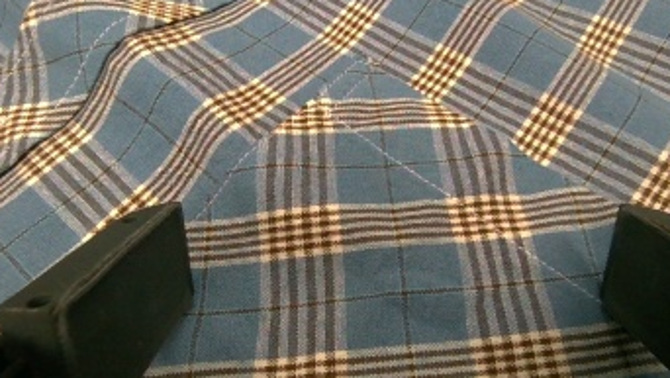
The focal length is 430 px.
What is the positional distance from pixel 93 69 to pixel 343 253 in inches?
3.30

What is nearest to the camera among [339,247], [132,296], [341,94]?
[132,296]

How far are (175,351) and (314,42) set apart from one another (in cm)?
9.1

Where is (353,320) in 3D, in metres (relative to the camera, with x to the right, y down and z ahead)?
(0.004, 0.028, 0.090)

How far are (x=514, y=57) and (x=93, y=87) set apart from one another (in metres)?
0.116

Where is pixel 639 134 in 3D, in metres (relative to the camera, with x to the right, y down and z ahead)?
(0.080, -0.014, 0.107)

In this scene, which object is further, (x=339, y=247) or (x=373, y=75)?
(x=373, y=75)

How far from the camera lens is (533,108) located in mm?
113

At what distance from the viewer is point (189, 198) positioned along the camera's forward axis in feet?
0.343

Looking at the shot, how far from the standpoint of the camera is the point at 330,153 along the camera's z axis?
106 millimetres

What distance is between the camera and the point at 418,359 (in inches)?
3.40

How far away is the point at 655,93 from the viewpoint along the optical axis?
0.115 m

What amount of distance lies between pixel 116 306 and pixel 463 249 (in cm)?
6.9

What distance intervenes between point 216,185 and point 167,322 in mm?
38

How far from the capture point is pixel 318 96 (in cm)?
11.7

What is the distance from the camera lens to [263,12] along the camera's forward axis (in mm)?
133

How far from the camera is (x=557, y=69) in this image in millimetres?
117

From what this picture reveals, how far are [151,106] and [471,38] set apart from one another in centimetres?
9.1

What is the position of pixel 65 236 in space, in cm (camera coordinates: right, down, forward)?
(-6.3, 1.1, 10.2)

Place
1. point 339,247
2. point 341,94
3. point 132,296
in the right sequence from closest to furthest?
point 132,296 → point 339,247 → point 341,94

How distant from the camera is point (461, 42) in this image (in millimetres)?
124

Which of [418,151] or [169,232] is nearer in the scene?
[169,232]

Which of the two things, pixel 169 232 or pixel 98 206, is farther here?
pixel 98 206
